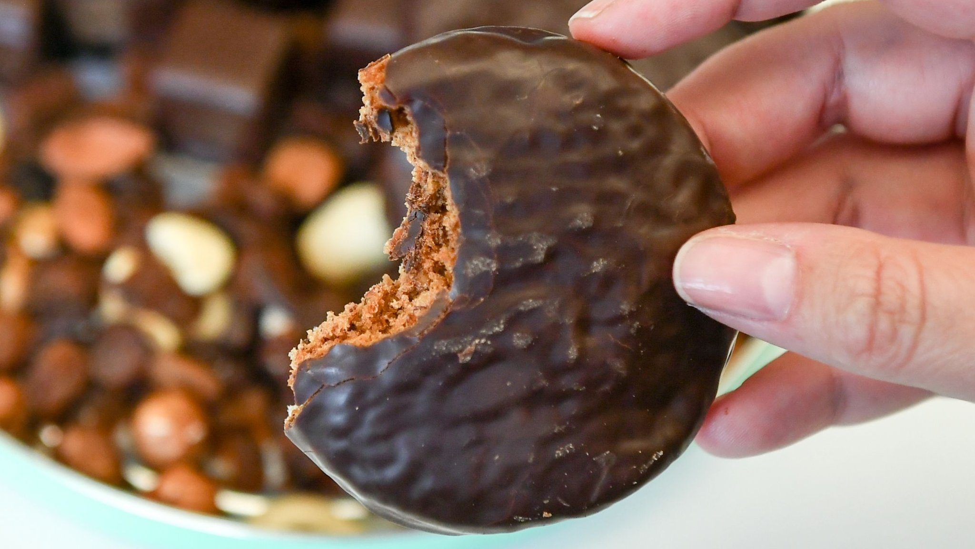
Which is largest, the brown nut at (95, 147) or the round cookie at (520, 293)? The round cookie.
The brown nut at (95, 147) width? 14 millimeters.
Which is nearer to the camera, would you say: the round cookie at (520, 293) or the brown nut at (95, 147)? The round cookie.
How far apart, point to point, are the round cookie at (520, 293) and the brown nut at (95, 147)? 148 millimeters.
